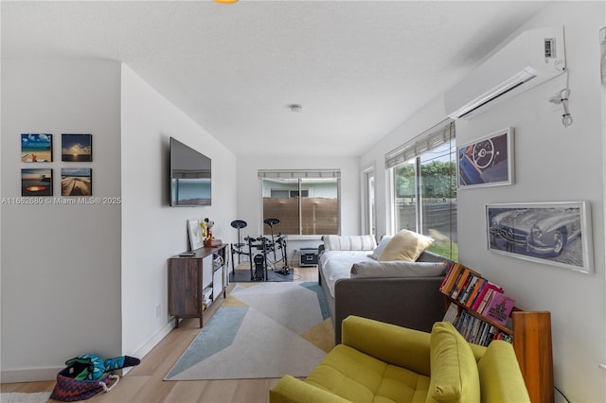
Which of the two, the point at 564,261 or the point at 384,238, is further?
the point at 384,238

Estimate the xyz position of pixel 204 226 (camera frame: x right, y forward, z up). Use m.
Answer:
(-1.37, 3.77, -0.35)

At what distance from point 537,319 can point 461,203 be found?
116 cm

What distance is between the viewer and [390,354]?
1541mm

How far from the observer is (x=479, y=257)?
2.18m

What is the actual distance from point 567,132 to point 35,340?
3.80 meters

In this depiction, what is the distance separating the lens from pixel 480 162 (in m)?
2.12

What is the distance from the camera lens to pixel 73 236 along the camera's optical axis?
6.94 ft

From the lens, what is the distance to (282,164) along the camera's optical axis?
636 cm

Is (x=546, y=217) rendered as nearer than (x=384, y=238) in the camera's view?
Yes

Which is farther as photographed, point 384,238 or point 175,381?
point 384,238

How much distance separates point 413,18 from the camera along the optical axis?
1639 mm

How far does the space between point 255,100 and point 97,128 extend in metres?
1.44

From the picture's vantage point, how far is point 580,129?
138 centimetres

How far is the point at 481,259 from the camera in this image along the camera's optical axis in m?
2.15

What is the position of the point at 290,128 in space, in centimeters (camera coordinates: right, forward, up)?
(-19, 399, 108)

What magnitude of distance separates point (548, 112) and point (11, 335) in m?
3.98

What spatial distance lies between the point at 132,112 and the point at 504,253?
307 cm

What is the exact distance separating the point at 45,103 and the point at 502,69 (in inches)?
129

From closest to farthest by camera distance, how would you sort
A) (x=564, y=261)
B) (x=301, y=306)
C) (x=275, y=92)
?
(x=564, y=261), (x=275, y=92), (x=301, y=306)

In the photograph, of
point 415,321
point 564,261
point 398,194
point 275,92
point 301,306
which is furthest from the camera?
point 398,194

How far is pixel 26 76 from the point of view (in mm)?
2111

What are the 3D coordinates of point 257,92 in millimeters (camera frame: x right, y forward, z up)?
(-454, 2689, 1080)
